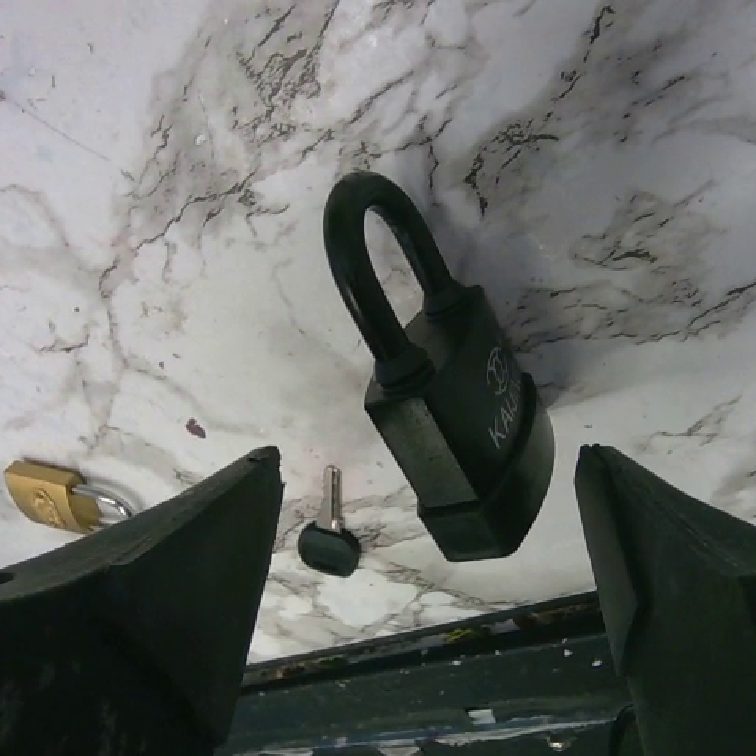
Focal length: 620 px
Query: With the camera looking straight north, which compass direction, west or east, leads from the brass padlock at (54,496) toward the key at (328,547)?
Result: east
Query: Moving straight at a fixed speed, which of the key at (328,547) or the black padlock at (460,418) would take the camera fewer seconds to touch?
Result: the black padlock
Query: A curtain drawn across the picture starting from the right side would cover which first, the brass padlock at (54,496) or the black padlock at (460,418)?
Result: the black padlock
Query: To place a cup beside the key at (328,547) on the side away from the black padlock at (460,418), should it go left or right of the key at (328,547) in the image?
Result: left
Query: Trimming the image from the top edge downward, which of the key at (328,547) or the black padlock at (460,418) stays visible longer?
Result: the key
